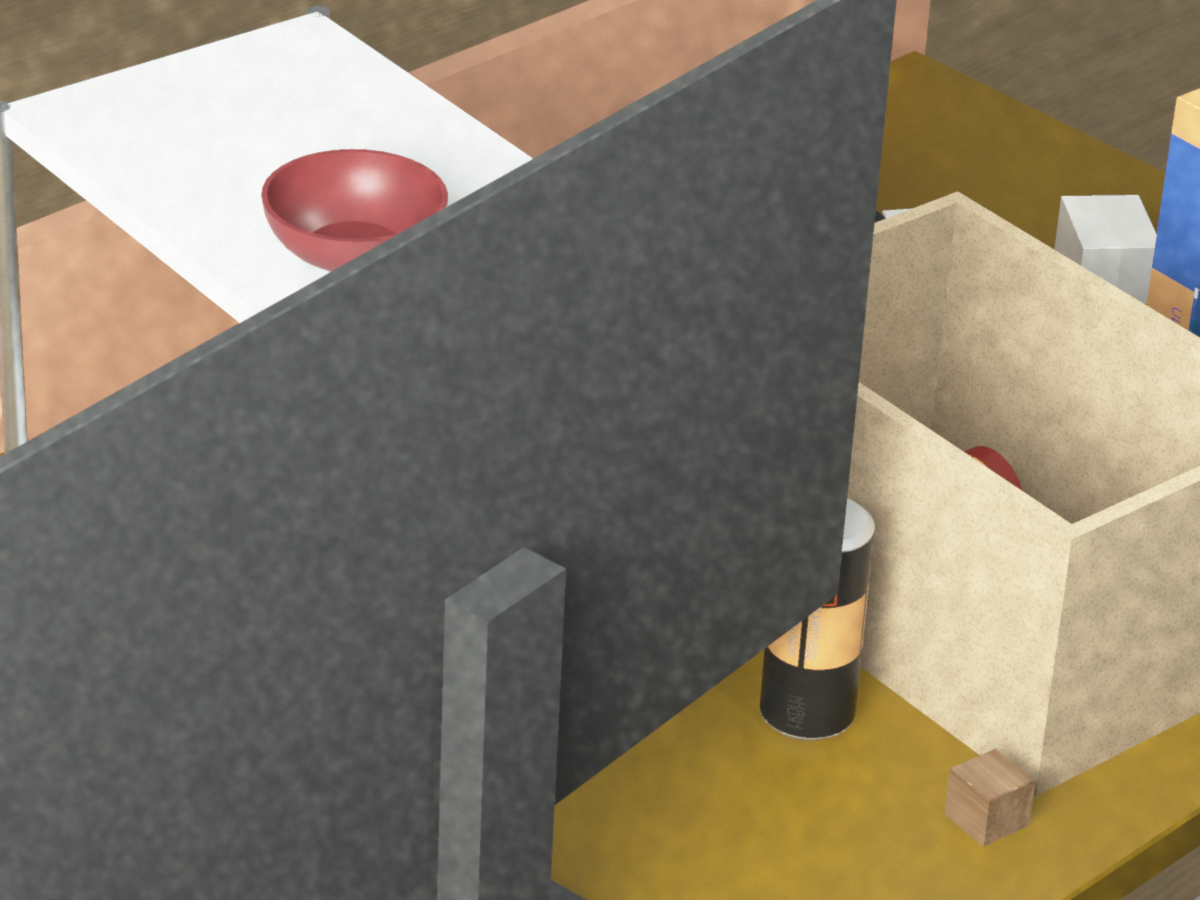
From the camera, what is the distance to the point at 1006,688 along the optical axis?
1993 mm

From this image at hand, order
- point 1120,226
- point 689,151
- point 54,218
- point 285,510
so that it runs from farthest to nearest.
point 1120,226
point 54,218
point 689,151
point 285,510

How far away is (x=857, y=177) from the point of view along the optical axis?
1810 millimetres

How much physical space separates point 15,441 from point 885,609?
0.497 m

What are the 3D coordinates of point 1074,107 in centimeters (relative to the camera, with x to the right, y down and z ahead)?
(56.2, -40.6, 438.8)

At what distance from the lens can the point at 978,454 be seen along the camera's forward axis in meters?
2.175

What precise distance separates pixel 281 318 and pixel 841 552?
54.9 centimetres

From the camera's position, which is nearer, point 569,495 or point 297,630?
point 297,630

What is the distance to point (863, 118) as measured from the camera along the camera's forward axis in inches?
70.56

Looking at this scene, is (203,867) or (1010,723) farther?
(1010,723)

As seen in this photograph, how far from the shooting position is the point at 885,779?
6.594 feet

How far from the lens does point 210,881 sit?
1593 millimetres

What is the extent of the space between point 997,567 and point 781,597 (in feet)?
0.418

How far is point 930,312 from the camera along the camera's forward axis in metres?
2.230

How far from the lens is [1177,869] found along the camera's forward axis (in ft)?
10.580

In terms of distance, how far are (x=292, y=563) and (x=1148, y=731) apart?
0.667 metres

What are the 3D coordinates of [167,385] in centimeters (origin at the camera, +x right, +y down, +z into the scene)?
(-16.8, -2.5, 143.5)
